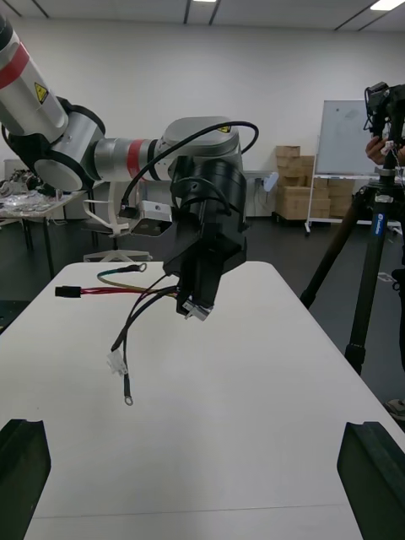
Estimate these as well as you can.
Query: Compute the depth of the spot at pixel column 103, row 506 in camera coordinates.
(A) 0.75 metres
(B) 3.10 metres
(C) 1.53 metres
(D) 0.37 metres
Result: D
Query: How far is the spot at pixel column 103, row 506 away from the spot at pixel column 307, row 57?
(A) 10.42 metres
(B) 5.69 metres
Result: B
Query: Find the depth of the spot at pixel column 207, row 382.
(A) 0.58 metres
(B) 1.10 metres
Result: A
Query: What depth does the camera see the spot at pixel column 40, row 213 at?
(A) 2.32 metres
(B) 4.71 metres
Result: A
